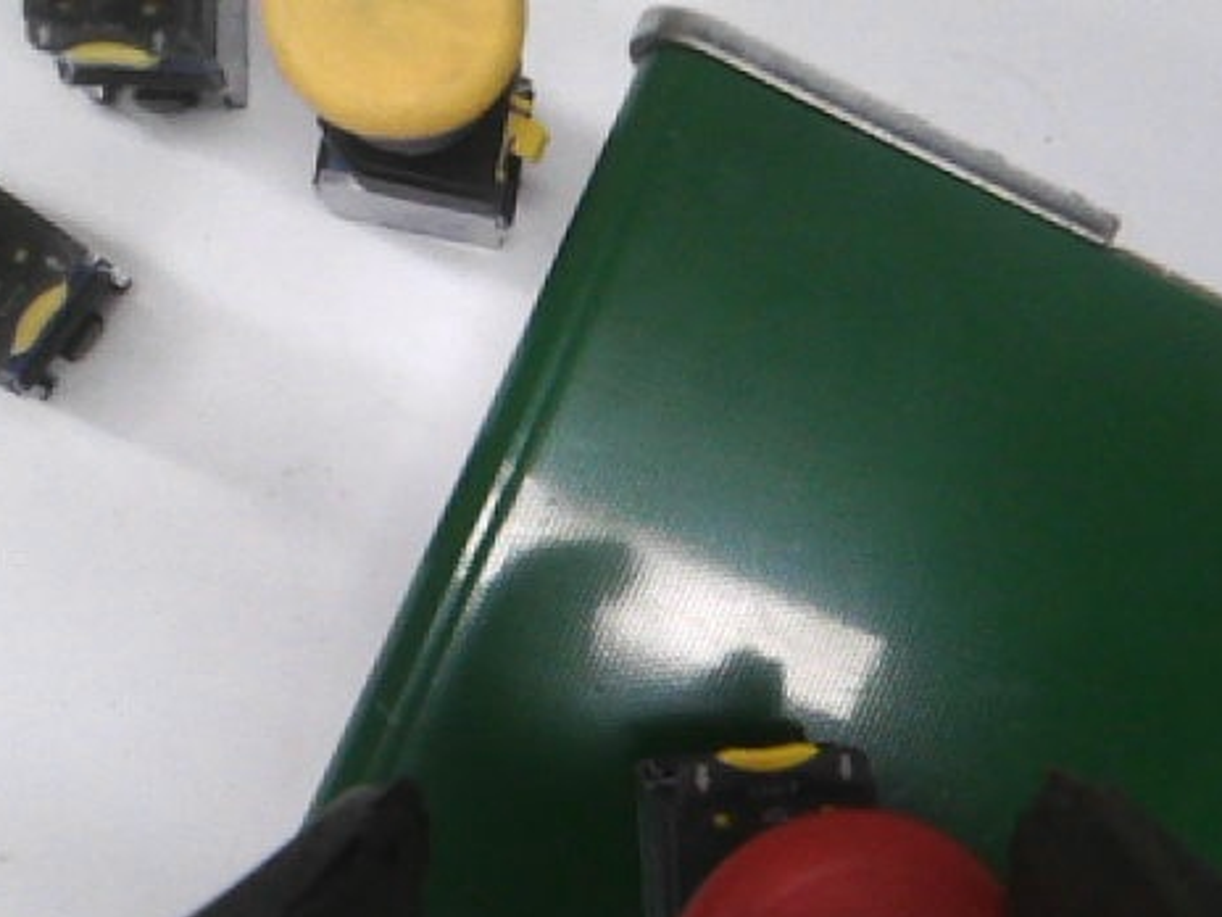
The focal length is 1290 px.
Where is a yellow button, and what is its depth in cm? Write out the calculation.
Location: (388, 67)
Opposite edges: (283, 71), (517, 71)
Size in the image = 517 - 283 = 234 px
True size ≈ 3.3 cm
Distance = focal length · true size / size in the image = 1290 · 3.3 / 234 = 18.2 cm
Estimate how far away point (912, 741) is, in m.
0.203
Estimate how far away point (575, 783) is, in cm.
19.5
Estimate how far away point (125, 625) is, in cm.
25.4
